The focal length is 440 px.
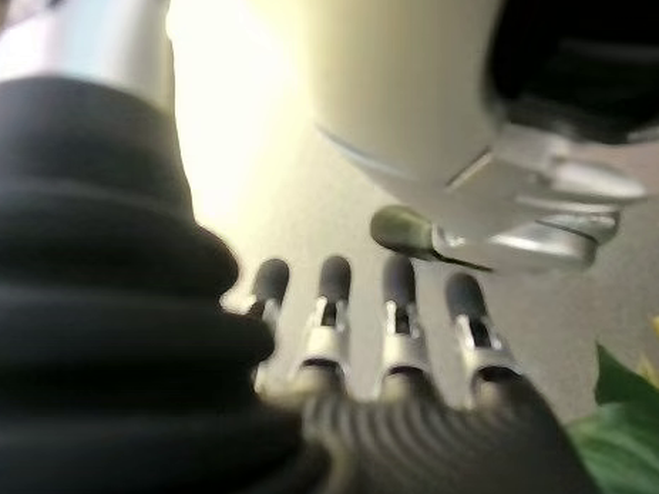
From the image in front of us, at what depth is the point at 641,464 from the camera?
0.182 metres

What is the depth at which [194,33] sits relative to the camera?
62.8cm

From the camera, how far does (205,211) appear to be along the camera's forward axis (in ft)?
2.061

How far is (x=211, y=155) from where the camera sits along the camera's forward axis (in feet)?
2.057

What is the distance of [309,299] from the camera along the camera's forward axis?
604 millimetres

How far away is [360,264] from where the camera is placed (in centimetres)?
59.8

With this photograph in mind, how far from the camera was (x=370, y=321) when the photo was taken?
1.940ft

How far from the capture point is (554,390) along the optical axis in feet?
1.735

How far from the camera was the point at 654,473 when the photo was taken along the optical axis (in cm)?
18.0
